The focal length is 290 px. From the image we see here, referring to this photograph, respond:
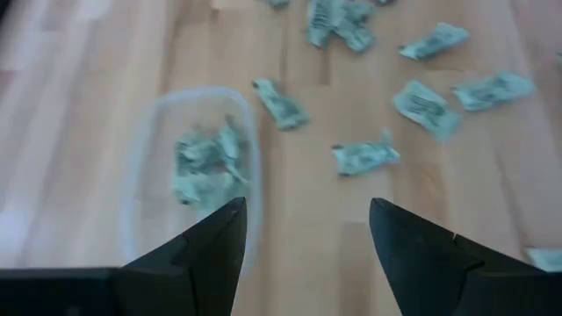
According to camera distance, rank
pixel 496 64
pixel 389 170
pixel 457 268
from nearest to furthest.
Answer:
pixel 457 268, pixel 389 170, pixel 496 64

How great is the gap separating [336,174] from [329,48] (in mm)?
131

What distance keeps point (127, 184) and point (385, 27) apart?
0.954 ft

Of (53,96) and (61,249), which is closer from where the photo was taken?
(61,249)

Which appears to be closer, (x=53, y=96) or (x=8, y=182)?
(x=8, y=182)

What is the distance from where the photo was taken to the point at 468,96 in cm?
24.3

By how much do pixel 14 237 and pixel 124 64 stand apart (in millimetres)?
194

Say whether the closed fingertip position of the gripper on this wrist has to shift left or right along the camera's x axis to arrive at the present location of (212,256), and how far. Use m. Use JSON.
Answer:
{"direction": "left", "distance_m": 0.027}

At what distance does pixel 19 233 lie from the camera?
252mm

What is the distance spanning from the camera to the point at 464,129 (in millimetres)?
238

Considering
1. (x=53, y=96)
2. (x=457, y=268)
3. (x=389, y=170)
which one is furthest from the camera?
(x=53, y=96)

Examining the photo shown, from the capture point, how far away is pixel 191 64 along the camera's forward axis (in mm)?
297

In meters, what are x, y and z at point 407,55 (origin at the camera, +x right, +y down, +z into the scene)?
(0.117, -0.099, 0.266)

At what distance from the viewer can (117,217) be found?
0.810 feet

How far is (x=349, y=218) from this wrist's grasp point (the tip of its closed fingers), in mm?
125

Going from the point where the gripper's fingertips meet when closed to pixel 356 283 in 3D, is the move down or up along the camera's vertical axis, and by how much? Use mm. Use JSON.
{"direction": "down", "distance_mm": 72}

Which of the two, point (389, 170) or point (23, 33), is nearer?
point (389, 170)

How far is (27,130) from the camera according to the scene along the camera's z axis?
0.953 feet

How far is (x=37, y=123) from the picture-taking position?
292 mm

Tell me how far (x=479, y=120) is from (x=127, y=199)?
1.028 feet

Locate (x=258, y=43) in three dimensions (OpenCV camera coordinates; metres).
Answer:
(-0.026, -0.122, 0.296)

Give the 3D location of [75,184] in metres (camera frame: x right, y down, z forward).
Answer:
(-0.193, 0.023, 0.262)

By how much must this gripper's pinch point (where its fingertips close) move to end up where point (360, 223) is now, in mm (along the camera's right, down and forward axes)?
(50, 30, 113)

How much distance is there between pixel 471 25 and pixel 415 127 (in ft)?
0.417

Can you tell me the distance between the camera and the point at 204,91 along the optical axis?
28.3 centimetres

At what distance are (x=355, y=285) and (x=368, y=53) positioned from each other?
8.28 inches

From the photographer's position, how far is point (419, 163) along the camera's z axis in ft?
0.764
